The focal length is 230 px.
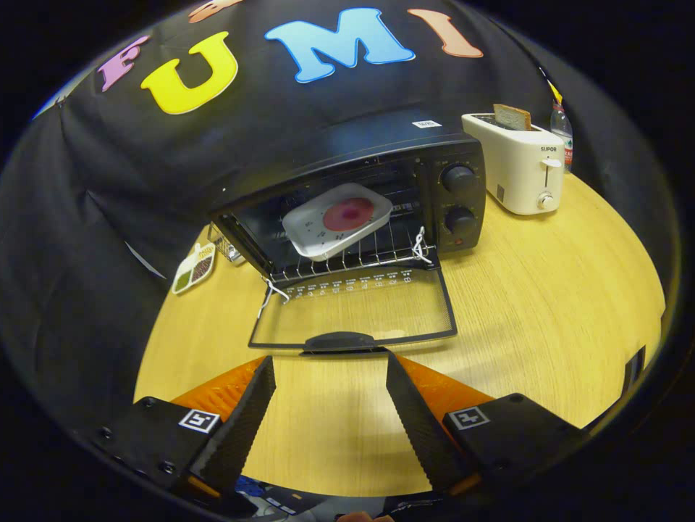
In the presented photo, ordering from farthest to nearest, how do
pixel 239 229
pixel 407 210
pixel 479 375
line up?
pixel 407 210
pixel 239 229
pixel 479 375

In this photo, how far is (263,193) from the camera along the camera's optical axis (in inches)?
9.12

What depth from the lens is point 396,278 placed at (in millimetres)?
327

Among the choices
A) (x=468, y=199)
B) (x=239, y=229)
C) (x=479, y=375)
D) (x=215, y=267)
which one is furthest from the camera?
(x=215, y=267)

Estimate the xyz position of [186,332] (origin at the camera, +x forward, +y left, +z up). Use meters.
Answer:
(0.362, 0.319, -0.163)

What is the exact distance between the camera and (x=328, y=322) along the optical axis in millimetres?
302

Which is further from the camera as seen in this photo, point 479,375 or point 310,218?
point 310,218

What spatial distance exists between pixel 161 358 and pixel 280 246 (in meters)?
0.380

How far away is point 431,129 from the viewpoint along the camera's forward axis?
222mm

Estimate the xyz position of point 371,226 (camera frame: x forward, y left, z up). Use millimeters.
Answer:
(298, -31, 51)

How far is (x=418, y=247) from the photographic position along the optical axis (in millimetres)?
272

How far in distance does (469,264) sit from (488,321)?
0.105m

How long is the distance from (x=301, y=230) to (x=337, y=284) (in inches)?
4.32

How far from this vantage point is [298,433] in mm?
188

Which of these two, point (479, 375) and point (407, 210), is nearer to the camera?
point (479, 375)

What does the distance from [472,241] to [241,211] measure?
0.321m

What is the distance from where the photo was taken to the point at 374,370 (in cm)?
23.6

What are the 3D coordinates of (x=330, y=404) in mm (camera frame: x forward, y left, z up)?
(213, 16, -185)

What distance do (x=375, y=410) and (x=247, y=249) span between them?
28.9 cm

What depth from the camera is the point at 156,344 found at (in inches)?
13.99

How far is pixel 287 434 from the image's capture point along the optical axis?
18.8 centimetres

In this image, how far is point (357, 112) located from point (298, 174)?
48.6 cm

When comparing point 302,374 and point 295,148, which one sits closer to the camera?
point 302,374
